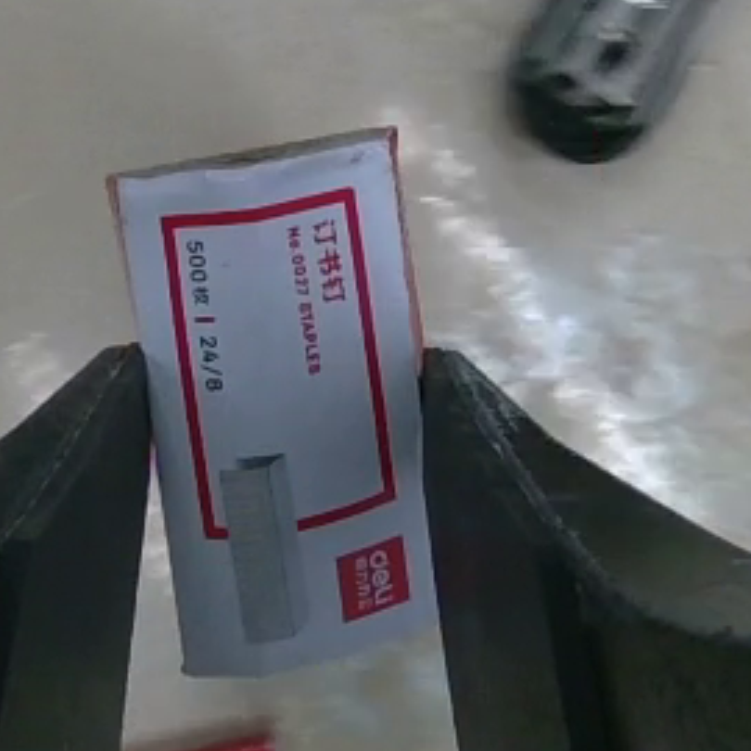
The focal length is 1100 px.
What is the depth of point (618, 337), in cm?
22.1
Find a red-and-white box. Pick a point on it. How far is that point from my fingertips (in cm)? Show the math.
Where the fingertips would meet: at (287, 374), depth ~ 14.9 cm
Red-and-white box: at (265, 254), depth ~ 14.4 cm
Forward = object depth - fingertip depth = 14.4 - 14.9 = -0.5 cm
Right of the fingertips ~ -0.3 cm
Down from the fingertips ~ -1.6 cm
Total distance = sqrt(forward**2 + right**2 + down**2) = sqrt((-0.5)**2 + (-0.3)**2 + (-1.6)**2) = 1.7 cm
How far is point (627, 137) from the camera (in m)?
0.194
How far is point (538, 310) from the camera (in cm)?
22.0
